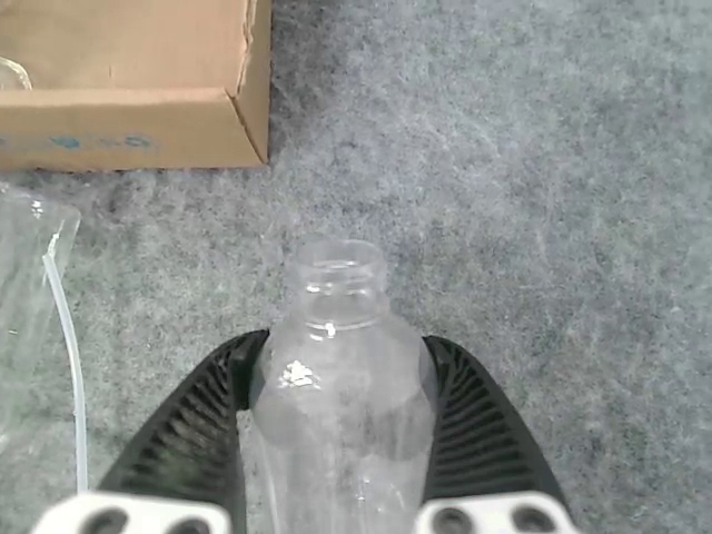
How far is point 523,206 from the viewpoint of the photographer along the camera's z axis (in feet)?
0.61

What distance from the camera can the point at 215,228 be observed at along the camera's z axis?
0.19 m

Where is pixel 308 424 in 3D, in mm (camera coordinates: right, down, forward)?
(-10, 37, 117)

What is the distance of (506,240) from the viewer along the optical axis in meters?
0.18

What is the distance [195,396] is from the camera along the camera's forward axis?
10.5 cm

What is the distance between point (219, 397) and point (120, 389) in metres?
0.10

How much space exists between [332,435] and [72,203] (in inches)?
5.60

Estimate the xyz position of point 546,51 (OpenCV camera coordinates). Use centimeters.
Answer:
(7.5, -8.2, 19.5)

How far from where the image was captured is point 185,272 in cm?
18.8

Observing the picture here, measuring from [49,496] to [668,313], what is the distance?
228 mm

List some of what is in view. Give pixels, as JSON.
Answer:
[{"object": "clear bottle", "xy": [339, 374]}]

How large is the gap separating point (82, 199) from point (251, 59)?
0.09 meters

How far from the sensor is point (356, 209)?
18.8 centimetres

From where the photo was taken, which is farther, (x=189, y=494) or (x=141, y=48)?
(x=141, y=48)

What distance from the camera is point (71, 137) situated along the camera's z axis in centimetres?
16.0

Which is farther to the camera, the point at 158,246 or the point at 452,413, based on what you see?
the point at 158,246

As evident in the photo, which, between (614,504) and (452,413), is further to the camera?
(614,504)

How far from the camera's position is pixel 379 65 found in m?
0.20
